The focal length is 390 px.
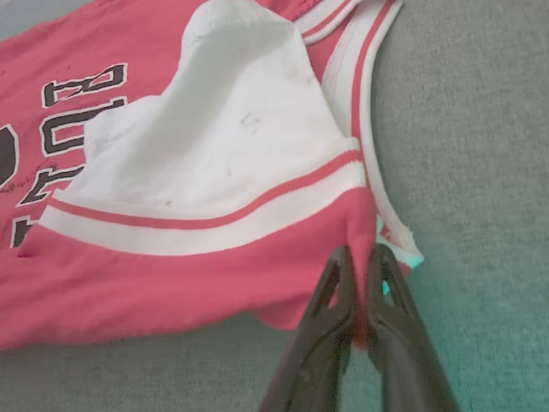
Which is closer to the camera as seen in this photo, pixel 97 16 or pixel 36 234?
pixel 36 234

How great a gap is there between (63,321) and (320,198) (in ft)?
0.360

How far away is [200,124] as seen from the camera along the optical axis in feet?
0.576

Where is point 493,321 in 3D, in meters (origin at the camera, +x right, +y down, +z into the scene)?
(0.070, 0.037, 0.113)

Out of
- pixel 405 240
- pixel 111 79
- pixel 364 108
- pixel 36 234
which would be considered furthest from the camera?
pixel 111 79

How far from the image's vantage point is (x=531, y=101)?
0.435 ft

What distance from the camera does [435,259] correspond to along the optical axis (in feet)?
0.418

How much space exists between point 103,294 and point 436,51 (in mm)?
166

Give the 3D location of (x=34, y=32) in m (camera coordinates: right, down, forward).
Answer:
(-0.164, -0.121, 0.311)

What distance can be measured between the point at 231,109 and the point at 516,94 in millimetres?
115

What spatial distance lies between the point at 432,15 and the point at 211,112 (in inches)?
4.25

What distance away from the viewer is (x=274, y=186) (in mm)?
142

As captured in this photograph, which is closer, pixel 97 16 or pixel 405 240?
pixel 405 240

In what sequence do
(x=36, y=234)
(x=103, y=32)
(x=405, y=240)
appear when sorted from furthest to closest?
1. (x=103, y=32)
2. (x=36, y=234)
3. (x=405, y=240)

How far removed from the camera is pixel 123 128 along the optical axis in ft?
0.658

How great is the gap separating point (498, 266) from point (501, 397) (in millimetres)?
41

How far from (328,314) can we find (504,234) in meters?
0.078

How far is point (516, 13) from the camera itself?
15.2 cm

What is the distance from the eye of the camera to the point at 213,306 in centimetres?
13.8

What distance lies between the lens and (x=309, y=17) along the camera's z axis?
191mm

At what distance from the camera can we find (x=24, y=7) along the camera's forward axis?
0.407 m

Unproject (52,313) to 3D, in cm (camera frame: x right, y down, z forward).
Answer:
(-8.4, 4.1, 16.6)
